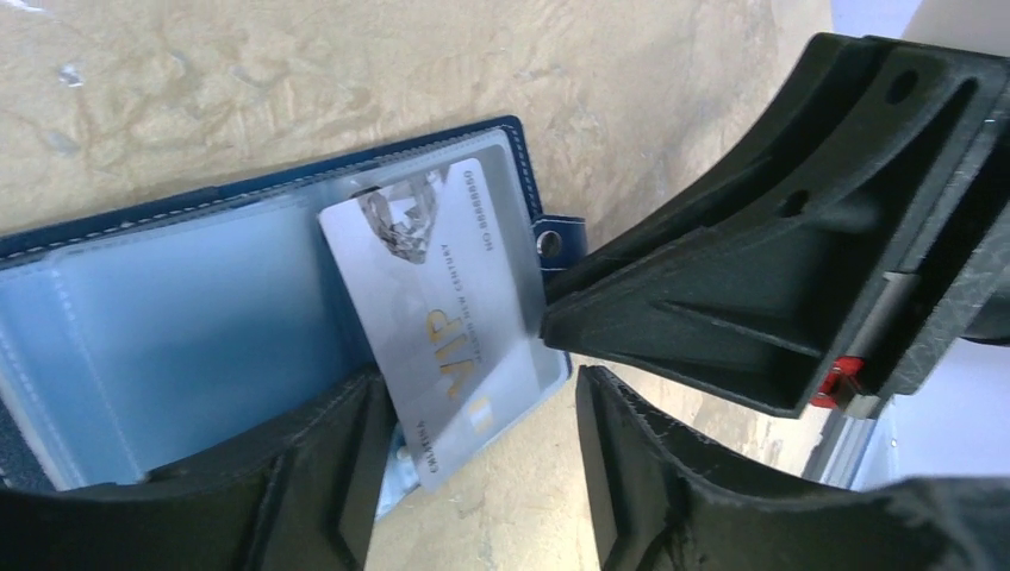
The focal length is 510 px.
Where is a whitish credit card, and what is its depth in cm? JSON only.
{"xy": [415, 232], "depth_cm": 14.9}
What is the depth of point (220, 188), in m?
0.12
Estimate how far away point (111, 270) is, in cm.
10.8
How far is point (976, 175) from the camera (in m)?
0.12
